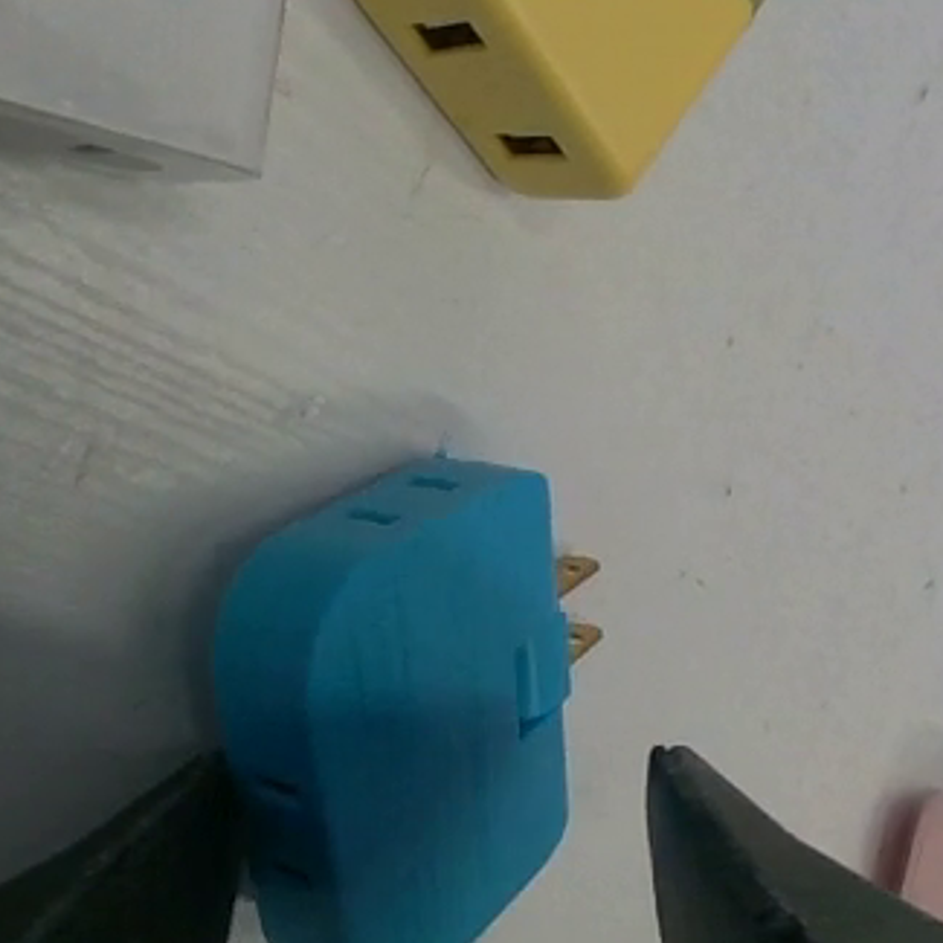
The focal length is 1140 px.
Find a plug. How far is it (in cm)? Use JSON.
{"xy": [398, 645], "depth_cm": 13.1}
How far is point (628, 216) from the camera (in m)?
0.177
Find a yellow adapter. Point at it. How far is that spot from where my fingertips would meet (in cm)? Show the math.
Where the fingertips would meet: at (449, 762), depth ≈ 14.8 cm
Yellow adapter: at (561, 7), depth ≈ 13.1 cm
Forward = object depth − fingertip depth = 13.1 − 14.8 = -1.7 cm
Right of the fingertips ≈ 1.4 cm
Down from the fingertips ≈ -9.0 cm
Straight-line distance = √(forward² + right² + down²) = √((-1.7)² + 1.4² + (-9.0)²) = 9.3 cm
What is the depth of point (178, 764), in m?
0.147
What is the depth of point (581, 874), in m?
0.209
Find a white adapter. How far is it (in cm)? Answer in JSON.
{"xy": [50, 13], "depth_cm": 9.3}
